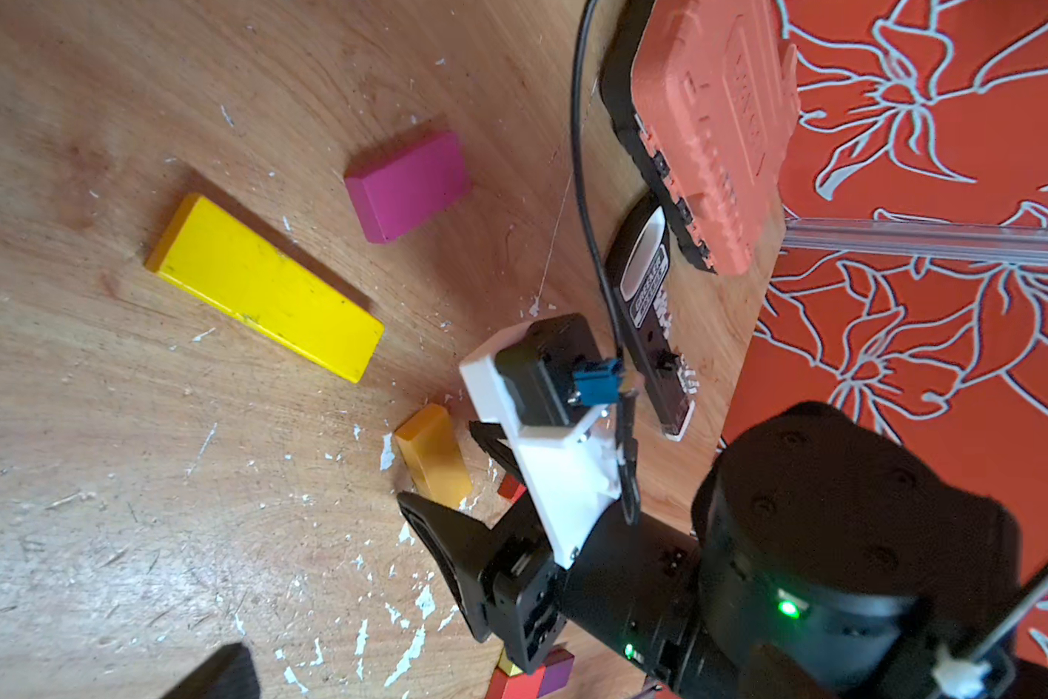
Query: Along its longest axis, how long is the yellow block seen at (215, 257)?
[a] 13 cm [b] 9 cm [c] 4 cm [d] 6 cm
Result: [b]
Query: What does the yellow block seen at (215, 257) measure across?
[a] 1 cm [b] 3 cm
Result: [b]
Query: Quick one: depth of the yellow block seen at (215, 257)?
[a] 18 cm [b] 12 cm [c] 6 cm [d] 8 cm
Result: [a]
